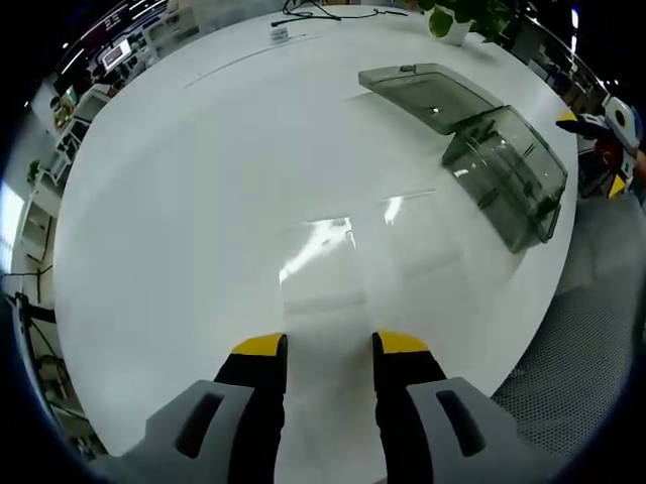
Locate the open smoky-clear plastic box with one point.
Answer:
[502, 174]

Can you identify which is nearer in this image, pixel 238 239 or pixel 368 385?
pixel 368 385

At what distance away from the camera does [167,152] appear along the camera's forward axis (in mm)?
182

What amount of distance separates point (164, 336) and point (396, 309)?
0.586ft

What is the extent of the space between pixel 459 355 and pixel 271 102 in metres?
0.302

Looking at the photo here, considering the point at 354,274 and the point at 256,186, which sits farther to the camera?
the point at 256,186

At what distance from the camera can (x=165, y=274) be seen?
0.136m

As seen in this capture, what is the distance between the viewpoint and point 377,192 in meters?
0.157

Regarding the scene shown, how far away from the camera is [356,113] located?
7.46 inches

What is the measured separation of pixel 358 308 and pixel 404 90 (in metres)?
0.215

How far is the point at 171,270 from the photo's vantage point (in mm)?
137

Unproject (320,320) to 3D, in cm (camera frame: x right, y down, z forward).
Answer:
(-0.5, 5.0, 12.8)

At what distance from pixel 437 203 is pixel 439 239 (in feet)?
0.103

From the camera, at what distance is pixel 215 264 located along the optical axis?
0.140m

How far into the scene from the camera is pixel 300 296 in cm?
13.3

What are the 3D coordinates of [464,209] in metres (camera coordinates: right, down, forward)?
(0.116, -0.027, 0.153)

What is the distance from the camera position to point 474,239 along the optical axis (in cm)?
14.4

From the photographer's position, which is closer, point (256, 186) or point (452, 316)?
point (452, 316)
